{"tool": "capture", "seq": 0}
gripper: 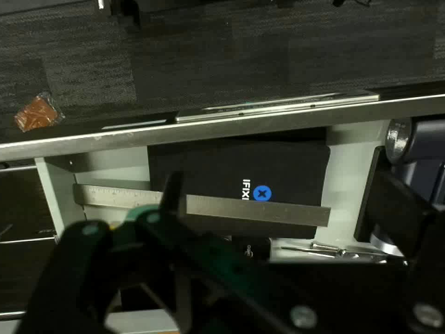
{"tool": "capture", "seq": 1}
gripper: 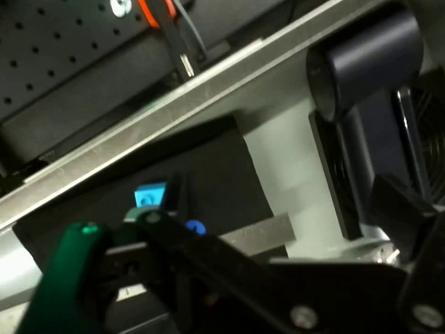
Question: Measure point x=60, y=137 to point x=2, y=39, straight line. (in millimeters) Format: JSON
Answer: {"estimate_mm": 105}

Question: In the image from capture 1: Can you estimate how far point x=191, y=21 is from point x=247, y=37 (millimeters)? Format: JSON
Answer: {"estimate_mm": 60}

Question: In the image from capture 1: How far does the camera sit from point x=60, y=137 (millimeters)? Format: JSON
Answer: {"estimate_mm": 349}

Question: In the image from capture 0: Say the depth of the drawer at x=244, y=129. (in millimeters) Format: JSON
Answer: {"estimate_mm": 339}

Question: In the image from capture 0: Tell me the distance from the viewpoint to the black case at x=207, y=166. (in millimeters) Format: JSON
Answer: {"estimate_mm": 391}

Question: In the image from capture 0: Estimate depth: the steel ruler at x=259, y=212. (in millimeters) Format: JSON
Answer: {"estimate_mm": 402}

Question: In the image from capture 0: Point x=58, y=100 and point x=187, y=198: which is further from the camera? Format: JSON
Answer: {"estimate": "point x=58, y=100"}

